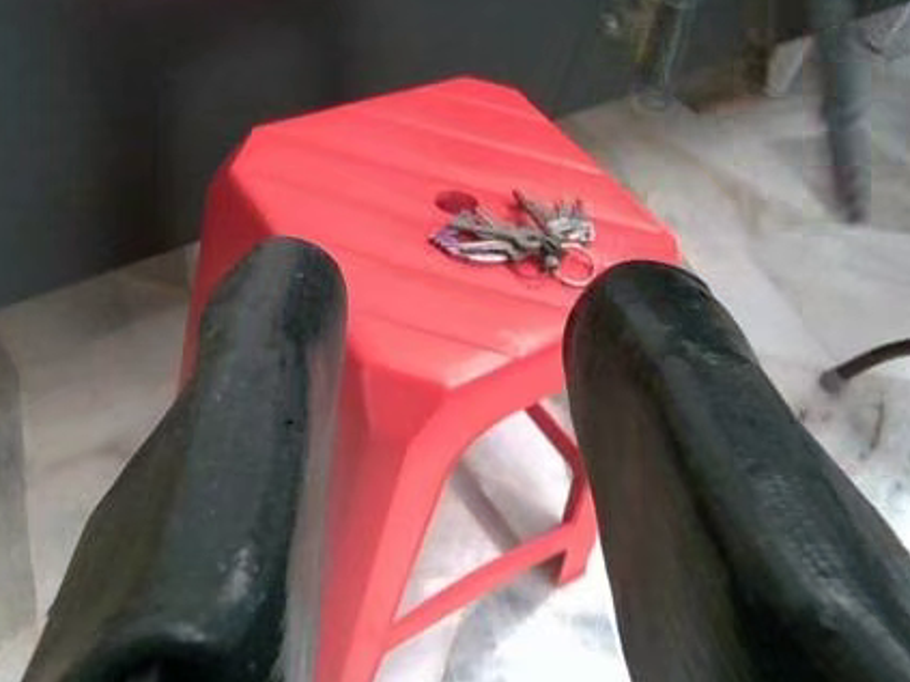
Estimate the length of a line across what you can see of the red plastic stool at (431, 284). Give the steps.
Actual span ≈ 43.5 cm
Endpoints: (372, 100), (524, 569)
Apparent span = √((524 − 372)² + (569 − 100)²) = 493 px
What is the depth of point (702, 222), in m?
1.343
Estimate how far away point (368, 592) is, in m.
0.634
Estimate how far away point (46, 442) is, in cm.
94.0
